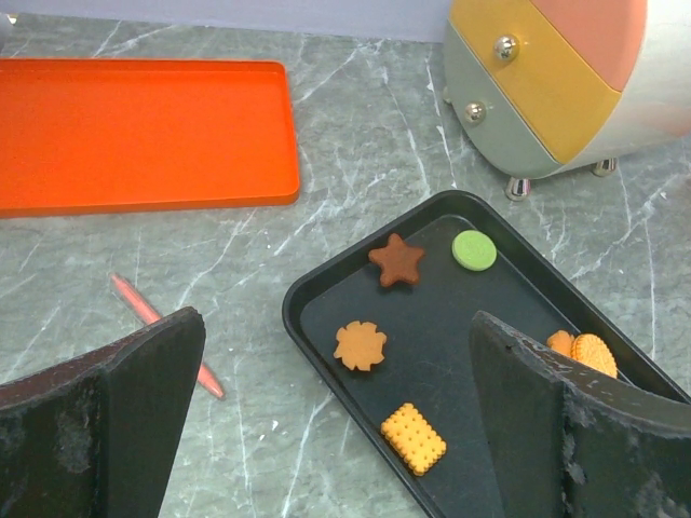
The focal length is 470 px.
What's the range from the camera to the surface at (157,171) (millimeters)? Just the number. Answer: 470
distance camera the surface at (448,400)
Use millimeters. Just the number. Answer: 387
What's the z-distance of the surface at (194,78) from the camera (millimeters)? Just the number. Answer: 541
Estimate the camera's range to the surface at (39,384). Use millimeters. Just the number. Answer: 86
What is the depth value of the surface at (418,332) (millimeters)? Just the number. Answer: 415
